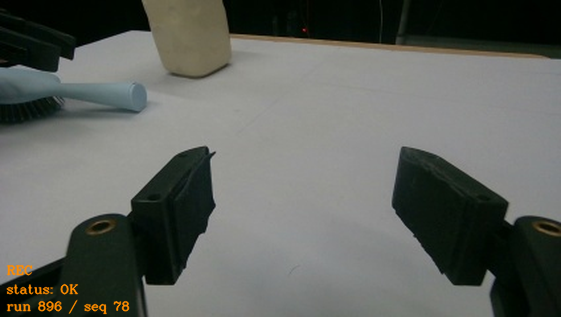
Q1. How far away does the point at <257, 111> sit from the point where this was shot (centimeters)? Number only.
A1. 29.6

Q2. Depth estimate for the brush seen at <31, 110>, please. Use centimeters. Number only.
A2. 31.9

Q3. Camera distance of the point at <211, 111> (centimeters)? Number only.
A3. 30.4

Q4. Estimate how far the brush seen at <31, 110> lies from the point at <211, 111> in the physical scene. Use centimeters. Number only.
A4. 20.6

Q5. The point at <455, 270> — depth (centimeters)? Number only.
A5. 7.7

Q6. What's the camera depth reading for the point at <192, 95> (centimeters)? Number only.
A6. 34.1

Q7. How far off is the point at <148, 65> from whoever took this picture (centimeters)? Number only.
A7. 44.8

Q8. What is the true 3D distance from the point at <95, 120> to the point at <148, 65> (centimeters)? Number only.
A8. 17.6

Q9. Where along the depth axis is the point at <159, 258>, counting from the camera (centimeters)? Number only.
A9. 7.2

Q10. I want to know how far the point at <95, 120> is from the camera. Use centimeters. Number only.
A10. 30.7

